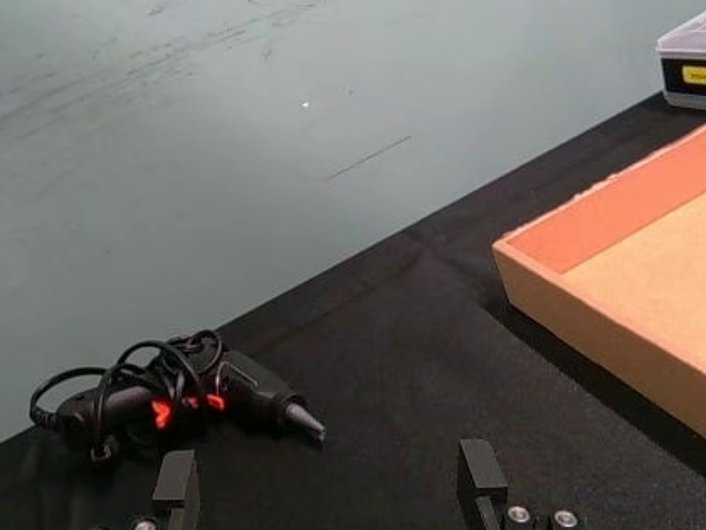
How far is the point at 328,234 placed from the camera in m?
0.773

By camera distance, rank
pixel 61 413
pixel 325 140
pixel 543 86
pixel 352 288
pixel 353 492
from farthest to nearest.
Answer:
pixel 543 86 > pixel 325 140 > pixel 352 288 > pixel 61 413 > pixel 353 492

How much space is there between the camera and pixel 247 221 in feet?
2.388

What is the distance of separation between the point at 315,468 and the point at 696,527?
0.511 ft

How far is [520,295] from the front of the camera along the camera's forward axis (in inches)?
14.10

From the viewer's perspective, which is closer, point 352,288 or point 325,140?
point 352,288

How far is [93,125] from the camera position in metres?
0.627

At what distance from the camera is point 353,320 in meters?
0.410

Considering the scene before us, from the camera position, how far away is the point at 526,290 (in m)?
0.348

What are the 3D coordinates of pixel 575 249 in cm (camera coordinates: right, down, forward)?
(12.2, -0.9, 37.7)

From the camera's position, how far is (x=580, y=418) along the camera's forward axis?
0.975ft

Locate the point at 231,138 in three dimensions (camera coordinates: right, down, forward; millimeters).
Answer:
(-129, -133, 685)

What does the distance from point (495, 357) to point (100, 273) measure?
0.483m

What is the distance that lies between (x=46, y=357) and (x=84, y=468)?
1.228 ft

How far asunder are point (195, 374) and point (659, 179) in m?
0.279

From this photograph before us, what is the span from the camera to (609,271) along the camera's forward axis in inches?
14.50

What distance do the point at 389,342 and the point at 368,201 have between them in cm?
41.2

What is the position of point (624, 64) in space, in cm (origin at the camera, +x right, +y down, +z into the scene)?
(34.3, -25.4, 84.3)

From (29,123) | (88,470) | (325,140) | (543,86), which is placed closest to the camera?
(88,470)

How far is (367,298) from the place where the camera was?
0.426m

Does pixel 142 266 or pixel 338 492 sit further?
pixel 142 266

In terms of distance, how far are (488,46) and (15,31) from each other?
50.4 centimetres

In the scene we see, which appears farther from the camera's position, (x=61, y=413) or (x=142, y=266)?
(x=142, y=266)
